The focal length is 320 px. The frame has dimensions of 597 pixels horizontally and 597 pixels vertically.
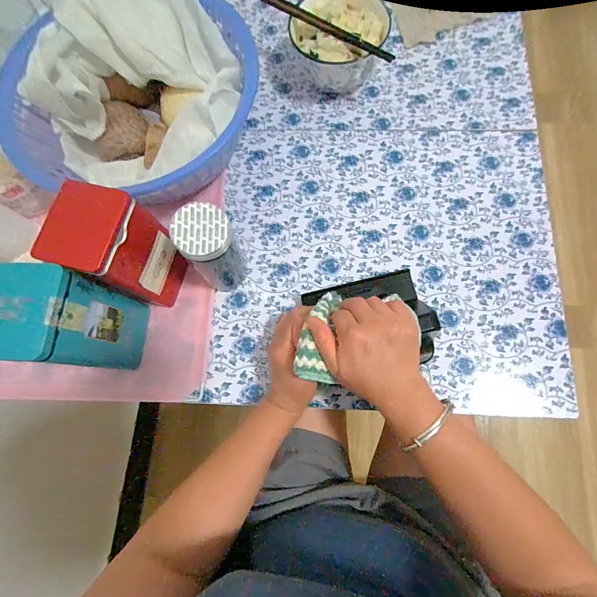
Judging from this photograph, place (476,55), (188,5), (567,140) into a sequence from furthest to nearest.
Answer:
1. (567,140)
2. (476,55)
3. (188,5)

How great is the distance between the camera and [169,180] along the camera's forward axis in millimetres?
365

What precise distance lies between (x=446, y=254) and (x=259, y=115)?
1.152ft

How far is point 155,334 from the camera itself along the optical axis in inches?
16.72

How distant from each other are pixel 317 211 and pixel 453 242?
0.19 meters

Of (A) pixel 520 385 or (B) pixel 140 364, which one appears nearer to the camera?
(A) pixel 520 385

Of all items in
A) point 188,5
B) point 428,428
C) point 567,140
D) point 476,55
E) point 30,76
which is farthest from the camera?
point 567,140

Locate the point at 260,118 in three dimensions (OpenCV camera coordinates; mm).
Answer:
(-56, -275, 503)

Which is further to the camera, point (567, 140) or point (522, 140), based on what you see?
point (567, 140)

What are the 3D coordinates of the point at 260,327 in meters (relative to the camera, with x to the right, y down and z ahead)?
(-0.047, 0.038, 0.412)

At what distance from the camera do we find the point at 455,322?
387mm

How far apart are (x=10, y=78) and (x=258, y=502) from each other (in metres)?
0.59

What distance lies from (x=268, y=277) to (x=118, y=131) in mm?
282

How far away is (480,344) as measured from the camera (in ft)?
1.24

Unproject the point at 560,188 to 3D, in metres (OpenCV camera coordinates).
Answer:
(0.998, -0.417, 1.155)

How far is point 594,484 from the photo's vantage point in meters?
0.85

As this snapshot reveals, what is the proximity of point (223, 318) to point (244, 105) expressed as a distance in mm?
258

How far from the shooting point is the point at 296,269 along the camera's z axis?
428 millimetres

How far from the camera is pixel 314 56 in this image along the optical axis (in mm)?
449

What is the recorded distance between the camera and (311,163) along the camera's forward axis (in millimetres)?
471

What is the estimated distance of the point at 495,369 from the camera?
36.8 centimetres

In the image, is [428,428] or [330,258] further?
[330,258]

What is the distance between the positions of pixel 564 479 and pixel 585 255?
738mm
